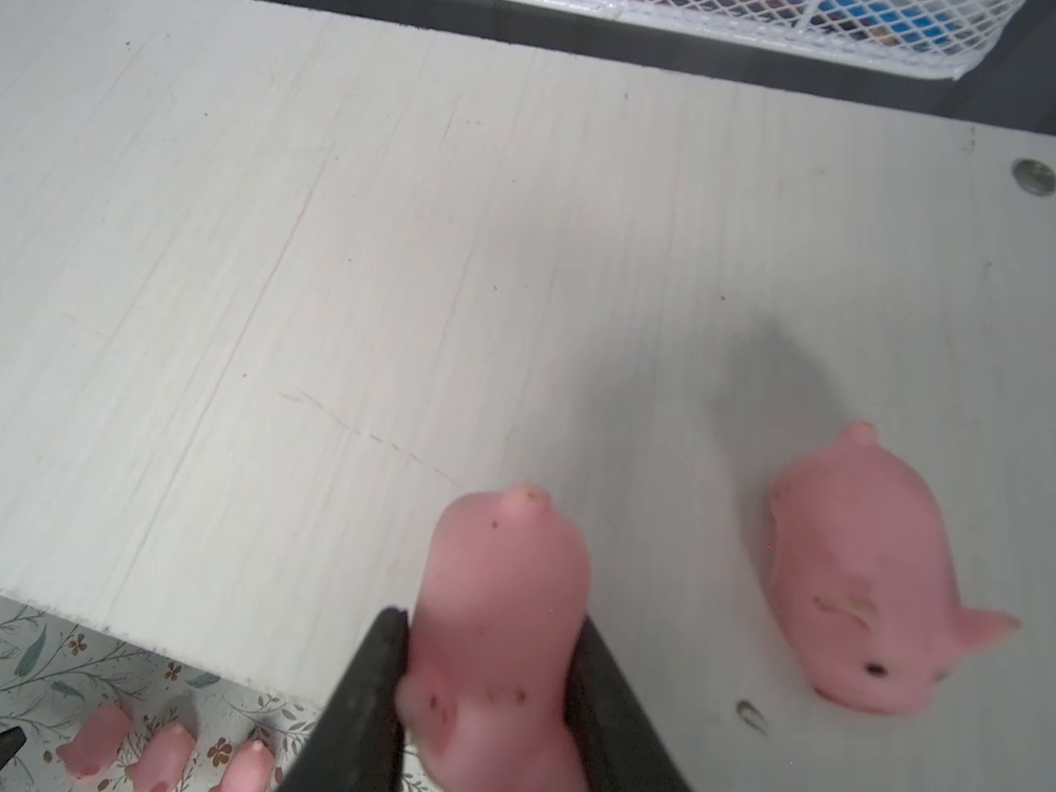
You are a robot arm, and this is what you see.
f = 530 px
Would you say the pink pig at (879, 627) is wider than 6 cm?
A) No B) Yes
Answer: A)
